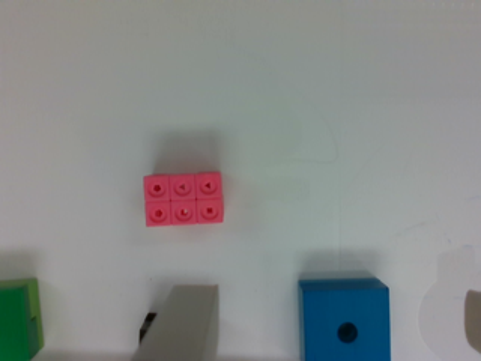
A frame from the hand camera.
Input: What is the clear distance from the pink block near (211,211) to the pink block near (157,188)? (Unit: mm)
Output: roughly 22 millimetres
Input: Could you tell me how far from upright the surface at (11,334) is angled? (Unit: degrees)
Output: roughly 87°
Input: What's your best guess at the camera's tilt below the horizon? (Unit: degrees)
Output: roughly 87°
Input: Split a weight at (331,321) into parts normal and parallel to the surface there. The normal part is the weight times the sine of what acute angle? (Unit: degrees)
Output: roughly 89°
